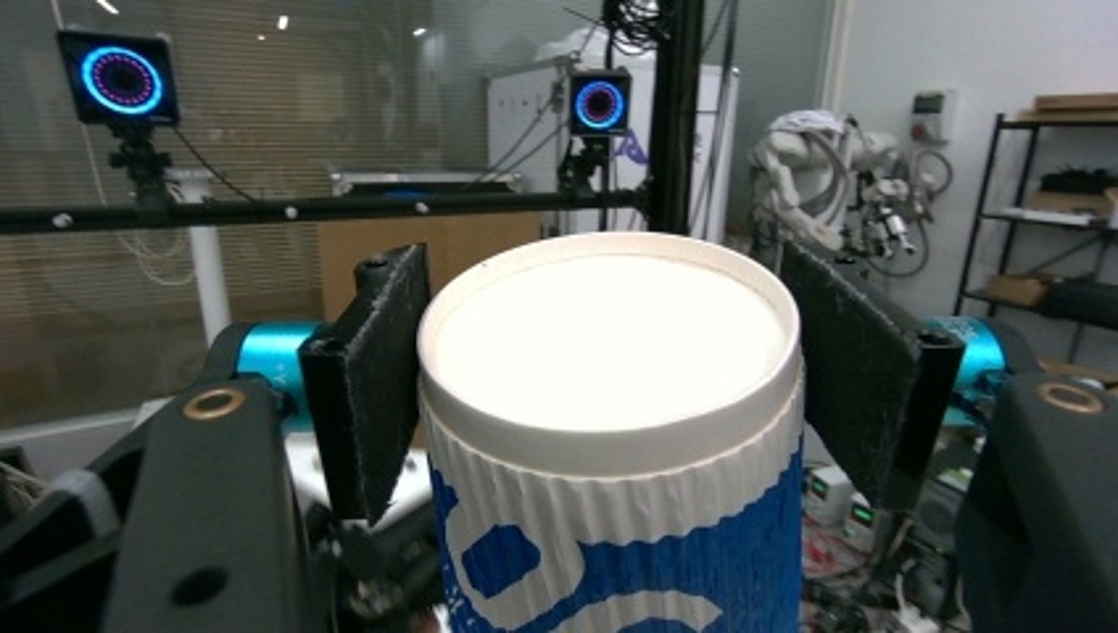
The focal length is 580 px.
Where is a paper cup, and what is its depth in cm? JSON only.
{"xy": [610, 404], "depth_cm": 7.6}
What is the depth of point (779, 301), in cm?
9.4
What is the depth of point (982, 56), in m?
2.822
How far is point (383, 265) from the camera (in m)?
0.099
